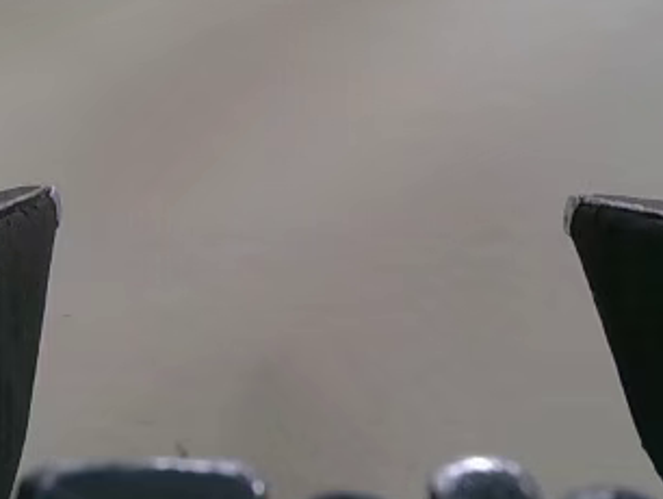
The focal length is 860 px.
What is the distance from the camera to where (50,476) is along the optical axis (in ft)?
0.17

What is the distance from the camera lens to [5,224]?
7.9cm

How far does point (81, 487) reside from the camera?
53mm

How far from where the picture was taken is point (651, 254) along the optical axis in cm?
8.6

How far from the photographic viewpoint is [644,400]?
91mm
